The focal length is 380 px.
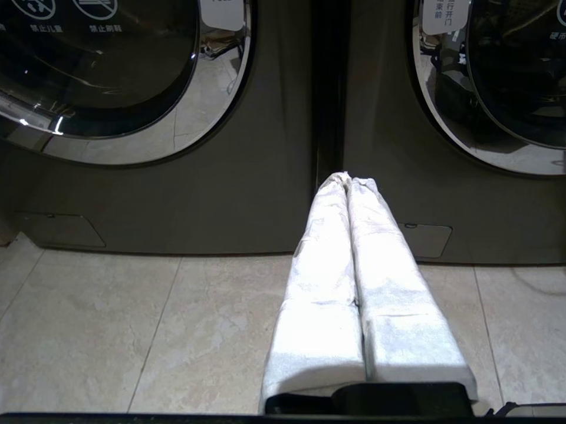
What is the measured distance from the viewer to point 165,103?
597 millimetres

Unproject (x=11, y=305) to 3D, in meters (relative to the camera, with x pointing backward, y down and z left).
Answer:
(-0.915, 0.215, 0.621)

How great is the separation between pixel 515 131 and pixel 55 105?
70.9 centimetres

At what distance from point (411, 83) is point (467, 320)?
51.7 cm

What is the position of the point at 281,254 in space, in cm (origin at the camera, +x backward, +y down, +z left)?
(-92.4, 10.2, 0.4)

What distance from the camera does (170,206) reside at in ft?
2.589

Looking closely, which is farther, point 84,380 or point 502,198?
point 84,380

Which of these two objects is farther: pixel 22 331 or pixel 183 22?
pixel 22 331

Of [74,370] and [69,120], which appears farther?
[74,370]

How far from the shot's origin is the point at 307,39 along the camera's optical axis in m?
0.523

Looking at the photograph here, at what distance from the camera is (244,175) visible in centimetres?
71.1

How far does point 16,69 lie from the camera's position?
23.19 inches

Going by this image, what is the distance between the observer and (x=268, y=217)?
80.2 centimetres

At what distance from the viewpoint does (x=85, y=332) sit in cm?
84.9

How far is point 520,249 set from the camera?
0.782m

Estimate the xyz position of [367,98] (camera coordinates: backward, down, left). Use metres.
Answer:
(-0.559, -0.168, -0.124)

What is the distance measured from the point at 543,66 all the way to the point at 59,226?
96.6 cm

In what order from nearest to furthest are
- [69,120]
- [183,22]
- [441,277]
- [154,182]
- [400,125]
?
[183,22]
[400,125]
[69,120]
[154,182]
[441,277]

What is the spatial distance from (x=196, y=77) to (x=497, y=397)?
0.748 metres

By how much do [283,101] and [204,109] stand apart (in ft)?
0.394

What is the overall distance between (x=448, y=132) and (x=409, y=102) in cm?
8.1

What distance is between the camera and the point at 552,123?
544mm

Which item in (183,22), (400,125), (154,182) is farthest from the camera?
(154,182)
